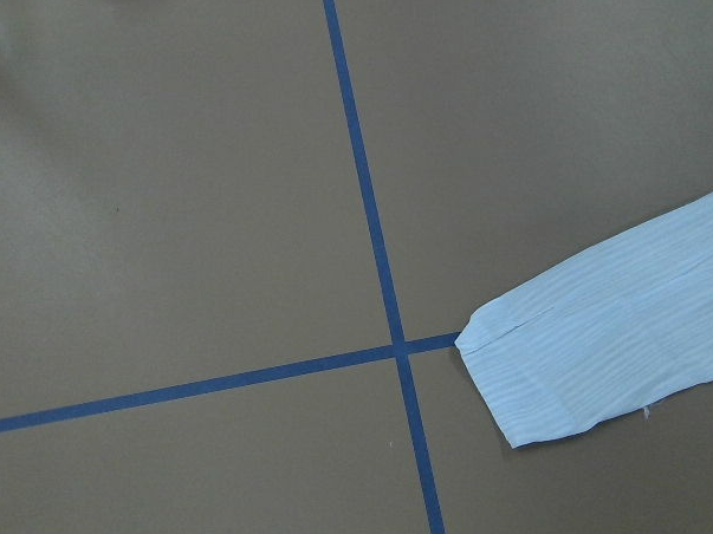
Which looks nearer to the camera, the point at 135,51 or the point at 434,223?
the point at 434,223

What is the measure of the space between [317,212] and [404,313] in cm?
11.0

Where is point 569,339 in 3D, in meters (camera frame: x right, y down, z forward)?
(0.159, 0.055, 0.414)

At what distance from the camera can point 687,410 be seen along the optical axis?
0.400 m

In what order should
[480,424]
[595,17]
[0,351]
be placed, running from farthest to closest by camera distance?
[595,17] → [0,351] → [480,424]

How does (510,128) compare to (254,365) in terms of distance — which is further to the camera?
(510,128)

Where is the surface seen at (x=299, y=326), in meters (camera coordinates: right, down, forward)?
(-0.044, 0.047, 0.429)

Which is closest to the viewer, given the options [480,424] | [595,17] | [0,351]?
[480,424]

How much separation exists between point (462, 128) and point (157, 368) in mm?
315

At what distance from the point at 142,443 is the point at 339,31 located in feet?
1.258

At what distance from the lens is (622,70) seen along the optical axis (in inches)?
18.55

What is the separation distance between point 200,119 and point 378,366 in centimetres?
26.2

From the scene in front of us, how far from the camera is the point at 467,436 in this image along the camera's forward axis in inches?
15.86

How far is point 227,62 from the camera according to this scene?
1.613ft

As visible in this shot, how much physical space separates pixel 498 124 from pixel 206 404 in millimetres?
327

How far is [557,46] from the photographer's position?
1.574 feet

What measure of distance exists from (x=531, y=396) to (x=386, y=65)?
0.985 ft

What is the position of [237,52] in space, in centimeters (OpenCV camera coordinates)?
(-10.7, -19.2, 49.3)

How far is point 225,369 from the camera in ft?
1.388

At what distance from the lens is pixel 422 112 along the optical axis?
1.542 ft

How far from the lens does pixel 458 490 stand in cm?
39.4

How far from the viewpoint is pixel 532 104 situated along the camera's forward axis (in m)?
0.467
